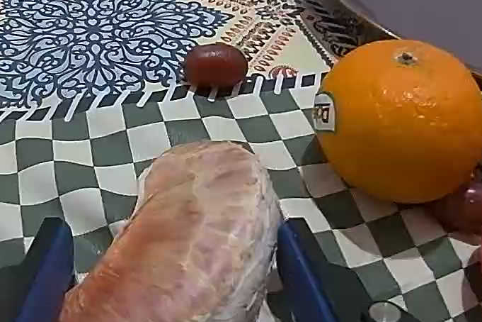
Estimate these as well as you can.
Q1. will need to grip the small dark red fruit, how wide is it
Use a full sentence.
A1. The estimated width of the small dark red fruit is 0.8 in.

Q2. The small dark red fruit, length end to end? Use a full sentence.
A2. Tip to tip, the small dark red fruit measures about 1.1 in.

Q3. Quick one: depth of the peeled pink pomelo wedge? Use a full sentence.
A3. Relative to the camera, the peeled pink pomelo wedge sits at a depth of 3.9 in.

